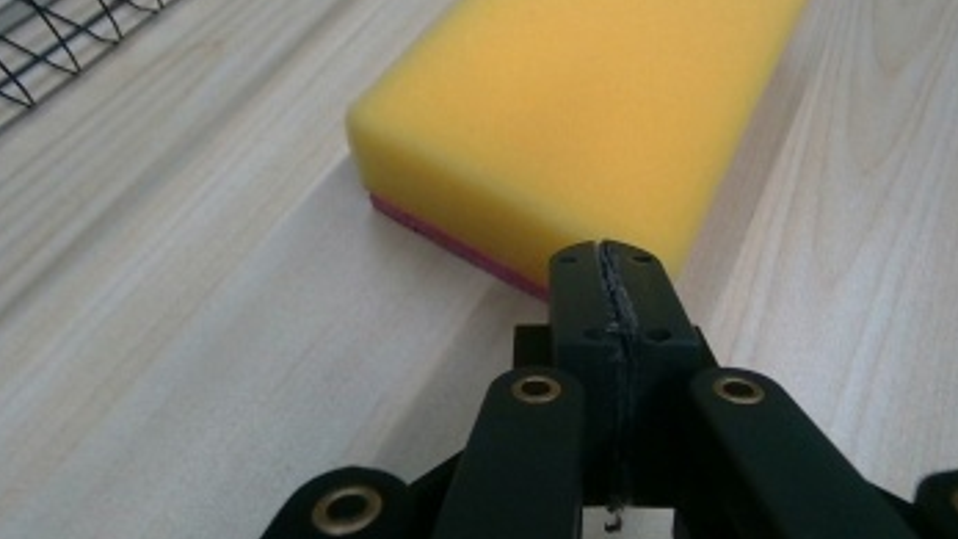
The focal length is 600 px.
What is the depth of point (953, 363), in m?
0.141
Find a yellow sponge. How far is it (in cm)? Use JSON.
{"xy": [545, 134], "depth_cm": 12.1}
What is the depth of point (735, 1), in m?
0.145
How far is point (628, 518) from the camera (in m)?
0.101
